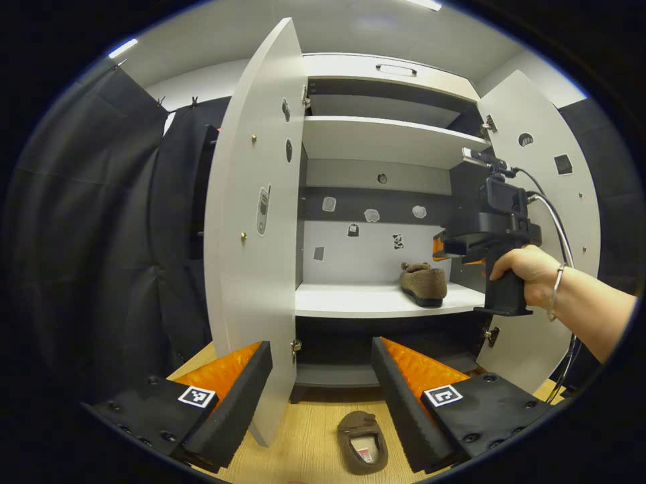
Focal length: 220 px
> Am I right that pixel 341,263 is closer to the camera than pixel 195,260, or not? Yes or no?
yes
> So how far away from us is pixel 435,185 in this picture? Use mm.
658 mm
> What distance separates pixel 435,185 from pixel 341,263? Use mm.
451 mm
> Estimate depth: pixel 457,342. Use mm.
474 mm
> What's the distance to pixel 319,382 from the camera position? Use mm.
366 mm
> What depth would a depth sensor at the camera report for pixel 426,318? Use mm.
606 mm
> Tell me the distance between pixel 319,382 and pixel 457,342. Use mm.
417 mm
